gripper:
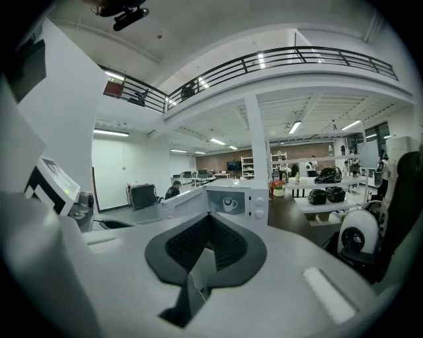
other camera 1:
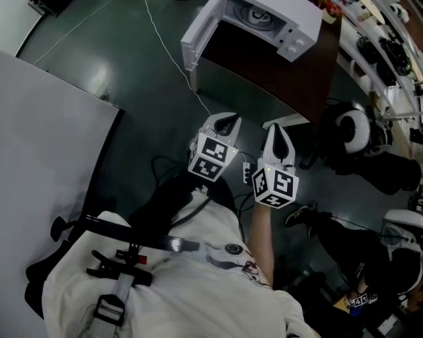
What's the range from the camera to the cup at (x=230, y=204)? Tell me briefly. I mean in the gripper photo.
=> About 0.65 meters.
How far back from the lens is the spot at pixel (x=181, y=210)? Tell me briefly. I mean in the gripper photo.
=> About 0.48 meters.
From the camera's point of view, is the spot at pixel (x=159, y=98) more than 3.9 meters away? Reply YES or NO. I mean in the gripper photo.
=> NO
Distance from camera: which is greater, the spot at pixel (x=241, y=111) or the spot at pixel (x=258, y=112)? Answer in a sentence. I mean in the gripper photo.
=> It would be the spot at pixel (x=241, y=111).
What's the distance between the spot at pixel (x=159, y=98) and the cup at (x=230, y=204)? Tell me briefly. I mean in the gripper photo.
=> Roughly 3.64 meters in a straight line.
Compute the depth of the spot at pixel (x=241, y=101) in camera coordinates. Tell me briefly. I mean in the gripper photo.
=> Depth: 1.61 meters.
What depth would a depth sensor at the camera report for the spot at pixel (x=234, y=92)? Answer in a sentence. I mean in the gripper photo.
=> The depth is 1.58 meters.
